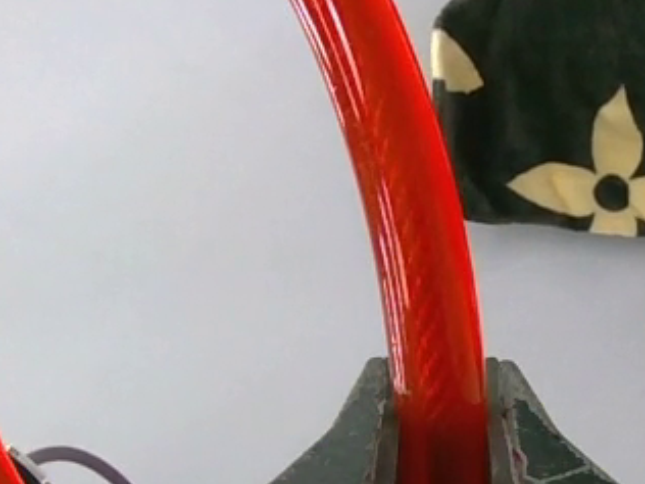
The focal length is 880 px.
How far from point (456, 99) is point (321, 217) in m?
0.147

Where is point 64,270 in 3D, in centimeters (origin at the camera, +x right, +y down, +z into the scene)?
(-20.1, 2.4, 74.1)

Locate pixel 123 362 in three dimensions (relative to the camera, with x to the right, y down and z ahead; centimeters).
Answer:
(-15.4, 9.6, 72.9)

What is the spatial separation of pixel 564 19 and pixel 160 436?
442 mm

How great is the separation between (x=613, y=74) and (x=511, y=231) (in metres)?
0.159

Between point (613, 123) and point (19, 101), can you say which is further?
point (19, 101)

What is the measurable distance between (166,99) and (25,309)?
0.201 m

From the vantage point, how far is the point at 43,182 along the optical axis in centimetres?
74.9

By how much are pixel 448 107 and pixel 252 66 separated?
0.575 feet

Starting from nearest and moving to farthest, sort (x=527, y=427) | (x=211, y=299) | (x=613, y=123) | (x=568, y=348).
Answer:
(x=527, y=427), (x=613, y=123), (x=568, y=348), (x=211, y=299)

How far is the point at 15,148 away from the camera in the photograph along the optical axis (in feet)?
2.473

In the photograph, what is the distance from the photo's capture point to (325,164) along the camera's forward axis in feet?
2.359

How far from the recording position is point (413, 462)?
115mm

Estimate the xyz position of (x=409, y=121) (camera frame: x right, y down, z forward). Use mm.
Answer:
(11, -15, 113)

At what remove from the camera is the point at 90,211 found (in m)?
0.742

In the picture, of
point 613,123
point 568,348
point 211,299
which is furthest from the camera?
point 211,299

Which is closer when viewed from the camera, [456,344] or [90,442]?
[456,344]

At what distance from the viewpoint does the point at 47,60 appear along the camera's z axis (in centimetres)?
75.5

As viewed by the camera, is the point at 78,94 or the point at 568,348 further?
the point at 78,94

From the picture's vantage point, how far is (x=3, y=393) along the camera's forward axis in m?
0.739

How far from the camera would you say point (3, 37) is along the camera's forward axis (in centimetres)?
76.2

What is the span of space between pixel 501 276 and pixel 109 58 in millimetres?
361

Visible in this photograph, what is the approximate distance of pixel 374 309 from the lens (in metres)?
0.704
